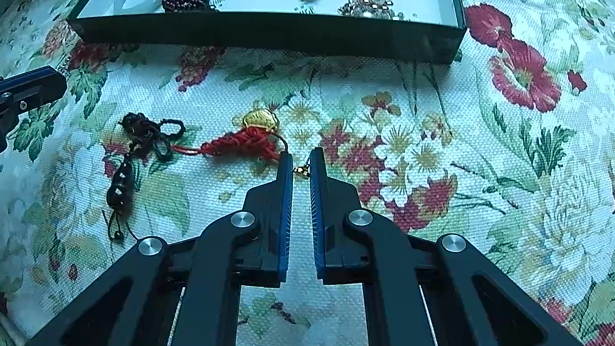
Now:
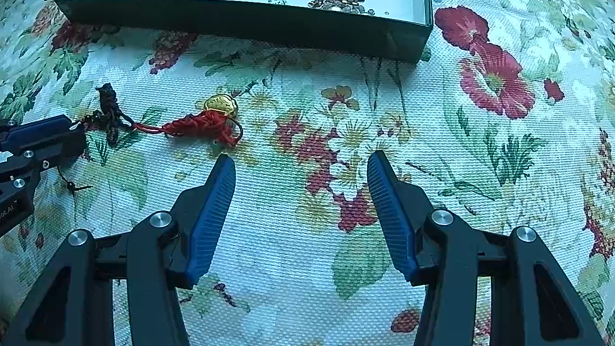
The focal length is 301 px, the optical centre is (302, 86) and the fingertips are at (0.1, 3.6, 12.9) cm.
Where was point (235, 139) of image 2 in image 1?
[279, 155]
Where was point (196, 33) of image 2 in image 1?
[223, 46]
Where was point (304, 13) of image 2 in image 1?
[337, 21]
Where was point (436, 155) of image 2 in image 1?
[477, 154]
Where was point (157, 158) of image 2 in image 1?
[197, 179]
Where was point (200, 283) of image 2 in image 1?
[257, 303]
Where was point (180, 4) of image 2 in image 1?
[203, 18]
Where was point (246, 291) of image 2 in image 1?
[305, 307]
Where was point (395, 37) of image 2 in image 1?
[431, 41]
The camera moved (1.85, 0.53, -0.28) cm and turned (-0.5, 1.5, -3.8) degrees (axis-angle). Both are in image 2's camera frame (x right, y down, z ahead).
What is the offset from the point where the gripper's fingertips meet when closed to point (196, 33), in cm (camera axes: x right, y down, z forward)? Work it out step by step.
Match in image 1: (223, 46)
Lens distortion: too large to triangulate
Estimated depth ≈ 21.5 cm
Right of the camera ≈ -8.0 cm
Down from the camera ≈ -4.0 cm
Offset = (right, down, depth) − fingertips = (-8.0, -4.0, 21.5) − (0.1, 3.6, 12.9) = (-8.1, -7.6, 8.6) cm
Would the fingertips close on that exact spot? no
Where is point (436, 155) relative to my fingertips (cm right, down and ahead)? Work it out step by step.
Match in image 1: (477, 154)
Lens distortion: too large to triangulate
Estimated depth ≈ 15.2 cm
Right of the camera ≈ 7.5 cm
Down from the camera ≈ 3.8 cm
Offset = (right, down, depth) − fingertips = (7.5, 3.8, 15.2) − (0.1, 3.6, 12.9) = (7.4, 0.2, 2.3) cm
Would the fingertips close on that exact spot? no
